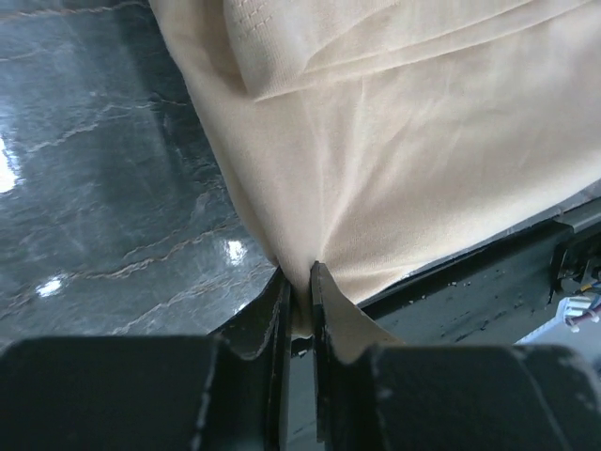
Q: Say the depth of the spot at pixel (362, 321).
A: Roughly 3.4 inches
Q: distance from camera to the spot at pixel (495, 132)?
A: Roughly 8.5 inches
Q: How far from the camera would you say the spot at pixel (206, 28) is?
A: Roughly 5.0 inches
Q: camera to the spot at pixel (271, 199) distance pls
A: Roughly 5.3 inches
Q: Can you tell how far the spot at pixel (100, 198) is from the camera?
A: Roughly 5.5 inches
